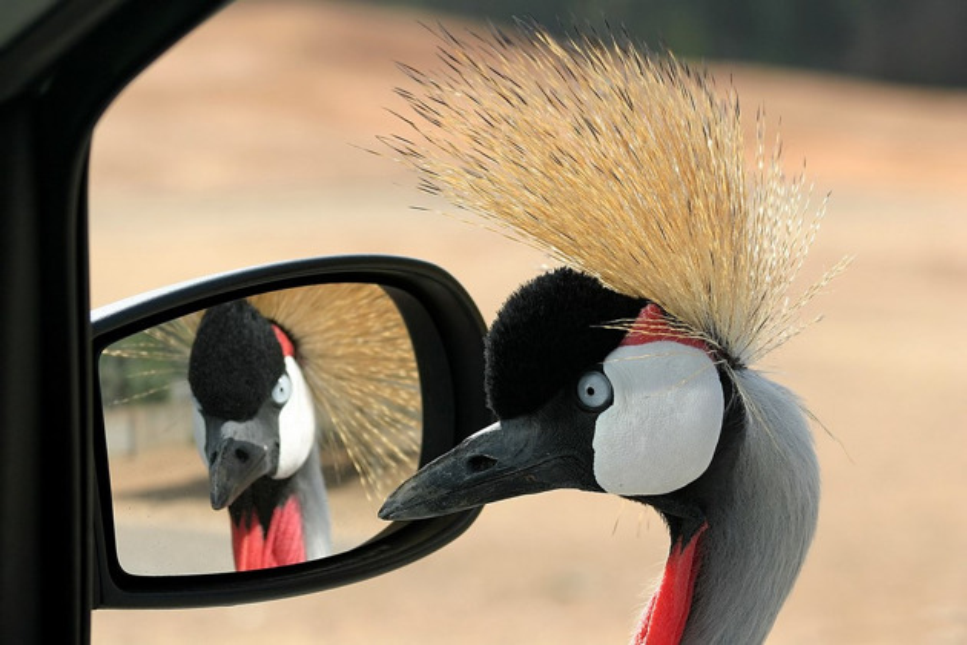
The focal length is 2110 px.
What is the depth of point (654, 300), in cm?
73.0
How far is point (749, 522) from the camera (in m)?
0.76
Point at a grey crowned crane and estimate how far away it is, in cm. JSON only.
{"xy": [630, 312], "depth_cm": 72.8}
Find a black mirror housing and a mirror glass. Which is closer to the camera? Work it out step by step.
Black mirror housing: pixel (442, 423), depth ~ 84.9 cm
Mirror glass: pixel (258, 429), depth ~ 75.4 cm
Compare the depths: 75.4 < 84.9
Closer to the camera: mirror glass
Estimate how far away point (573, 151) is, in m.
0.74
